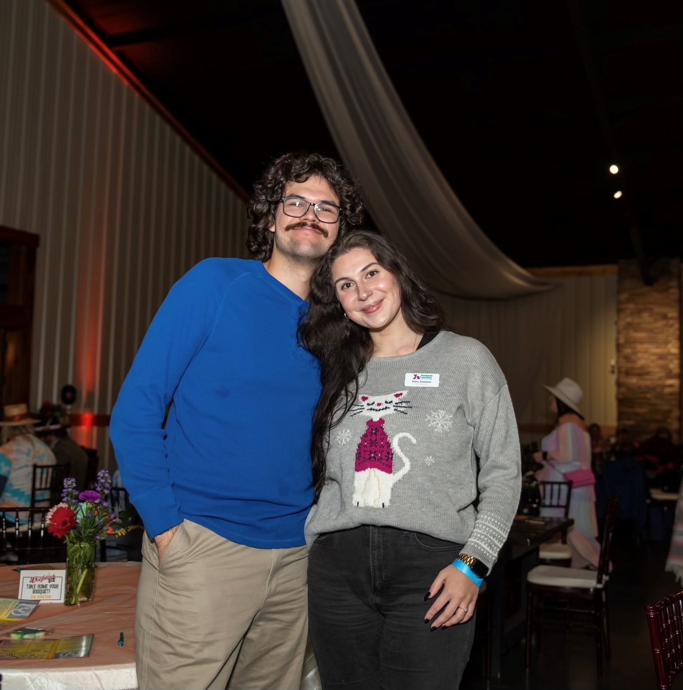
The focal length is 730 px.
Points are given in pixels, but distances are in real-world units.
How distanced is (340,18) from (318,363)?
117 inches

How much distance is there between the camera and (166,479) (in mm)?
1405

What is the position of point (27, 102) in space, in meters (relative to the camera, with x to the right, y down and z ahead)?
(-3.17, -2.46, 7.37)

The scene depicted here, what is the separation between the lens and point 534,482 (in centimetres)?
447

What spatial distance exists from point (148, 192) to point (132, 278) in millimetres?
1141

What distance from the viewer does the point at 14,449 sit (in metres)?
5.01

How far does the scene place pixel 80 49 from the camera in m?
8.09

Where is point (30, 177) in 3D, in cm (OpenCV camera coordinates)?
(-318, -172, 746)

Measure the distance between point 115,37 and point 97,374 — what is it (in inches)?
151

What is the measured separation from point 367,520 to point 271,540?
21 cm

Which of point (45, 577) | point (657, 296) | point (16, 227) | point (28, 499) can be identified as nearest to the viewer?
point (45, 577)

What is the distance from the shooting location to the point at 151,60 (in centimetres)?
848

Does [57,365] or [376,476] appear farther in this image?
[57,365]

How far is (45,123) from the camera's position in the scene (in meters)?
7.59

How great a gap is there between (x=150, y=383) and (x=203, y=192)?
916 cm

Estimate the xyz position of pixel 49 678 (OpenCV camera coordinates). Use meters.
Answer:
(-0.59, 0.68, 1.48)

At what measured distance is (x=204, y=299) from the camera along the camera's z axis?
1496mm

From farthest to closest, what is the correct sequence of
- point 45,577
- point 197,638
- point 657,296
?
point 657,296 → point 45,577 → point 197,638

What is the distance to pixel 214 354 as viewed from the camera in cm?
150

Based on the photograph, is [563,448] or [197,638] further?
[563,448]

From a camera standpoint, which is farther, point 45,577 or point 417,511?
point 45,577

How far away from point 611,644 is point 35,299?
6.16 meters

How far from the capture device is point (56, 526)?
2.01 m
